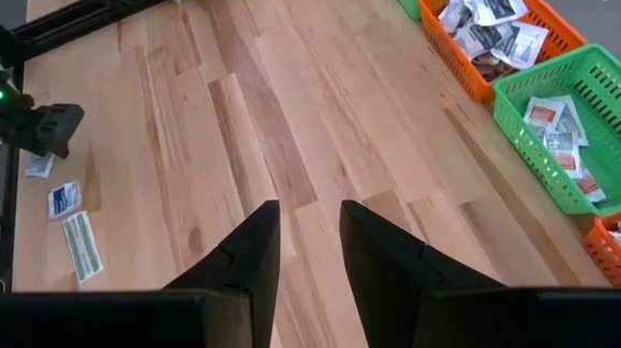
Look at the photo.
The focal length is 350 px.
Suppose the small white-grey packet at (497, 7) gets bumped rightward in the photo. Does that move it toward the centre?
No.
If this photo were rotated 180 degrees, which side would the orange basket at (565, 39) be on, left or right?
Left.
